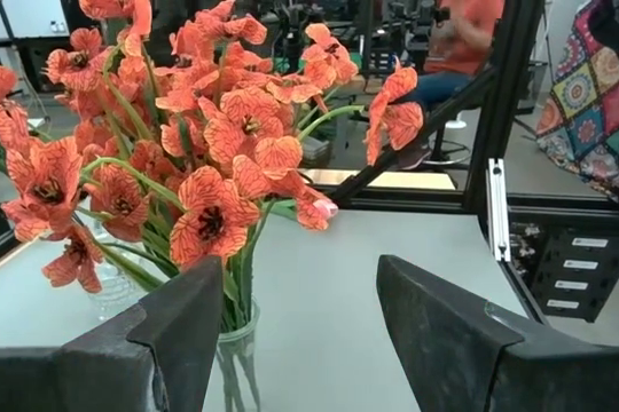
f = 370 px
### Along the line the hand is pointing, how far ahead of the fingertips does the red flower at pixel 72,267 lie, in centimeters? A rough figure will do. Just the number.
4

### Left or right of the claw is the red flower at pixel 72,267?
left

